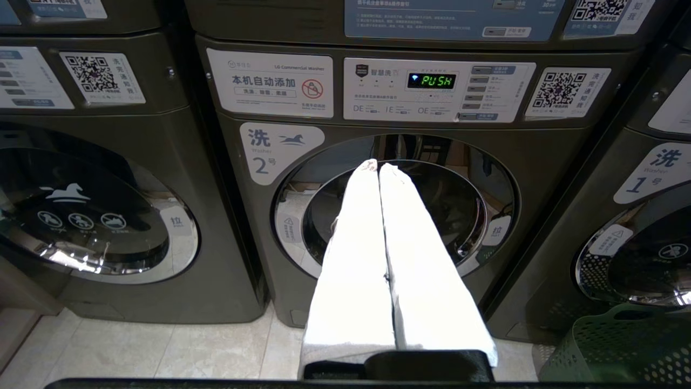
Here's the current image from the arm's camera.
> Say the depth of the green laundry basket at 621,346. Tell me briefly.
Its depth is about 1055 millimeters.
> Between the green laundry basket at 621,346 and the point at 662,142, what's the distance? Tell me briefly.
It comes to 767 millimeters.
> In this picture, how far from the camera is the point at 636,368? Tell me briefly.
About 1103 millimeters.
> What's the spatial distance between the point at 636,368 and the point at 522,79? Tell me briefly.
The distance is about 1116 millimeters.
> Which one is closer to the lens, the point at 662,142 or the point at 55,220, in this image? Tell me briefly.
The point at 662,142 is in front.
